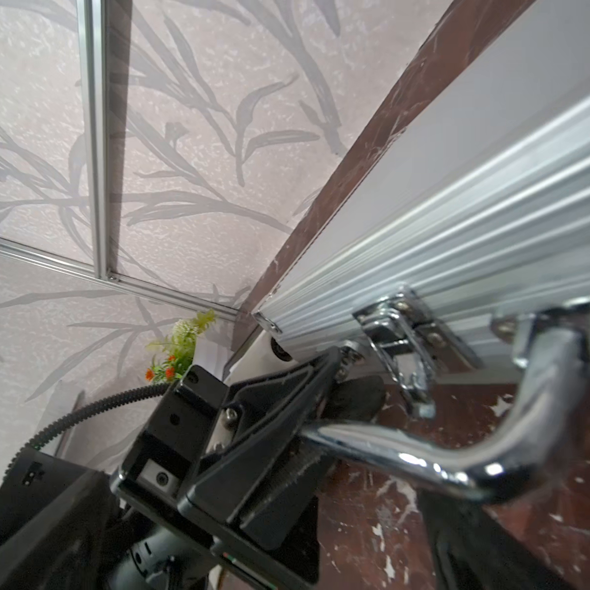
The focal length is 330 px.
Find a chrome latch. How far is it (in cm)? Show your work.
Location: (419, 349)
Edge pixels: (387, 368), (451, 331)
Size in pixels = sqrt((451 - 387)^2 + (368 - 331)^2) = 74 px
Real size: about 2.5 cm
Depth = focal length * real size / size in pixels = 330 * 2.5 / 74 = 11.1 cm
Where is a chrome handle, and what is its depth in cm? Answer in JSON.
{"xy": [523, 456], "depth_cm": 6.2}
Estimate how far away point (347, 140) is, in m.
0.538
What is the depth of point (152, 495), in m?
0.149
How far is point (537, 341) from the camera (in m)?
0.074
